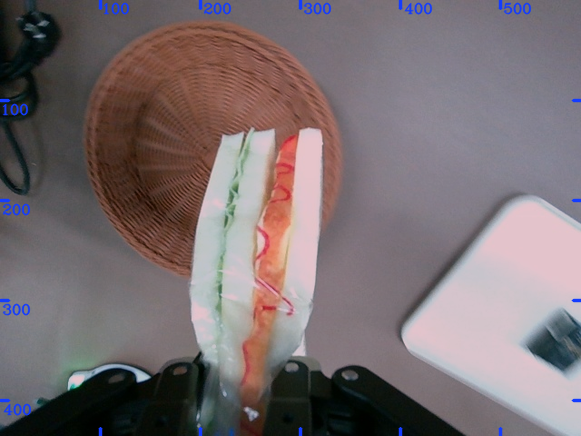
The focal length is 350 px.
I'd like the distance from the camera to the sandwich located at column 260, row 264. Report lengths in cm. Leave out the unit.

12.2

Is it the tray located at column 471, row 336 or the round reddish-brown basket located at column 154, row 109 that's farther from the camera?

tray

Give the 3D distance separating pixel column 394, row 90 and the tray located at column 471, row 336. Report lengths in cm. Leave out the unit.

36.2

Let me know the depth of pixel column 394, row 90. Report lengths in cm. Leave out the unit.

40.9

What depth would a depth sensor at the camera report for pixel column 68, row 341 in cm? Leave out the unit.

56.7

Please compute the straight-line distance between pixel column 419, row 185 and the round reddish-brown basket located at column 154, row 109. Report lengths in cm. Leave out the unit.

34.0

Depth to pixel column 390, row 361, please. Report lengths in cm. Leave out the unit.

53.5

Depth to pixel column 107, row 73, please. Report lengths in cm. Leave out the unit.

37.5

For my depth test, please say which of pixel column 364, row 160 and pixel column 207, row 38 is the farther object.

pixel column 364, row 160

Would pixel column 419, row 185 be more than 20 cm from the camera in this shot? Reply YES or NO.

YES

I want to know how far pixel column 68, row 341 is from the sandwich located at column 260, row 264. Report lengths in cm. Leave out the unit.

59.5

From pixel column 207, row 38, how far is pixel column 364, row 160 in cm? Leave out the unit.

22.3

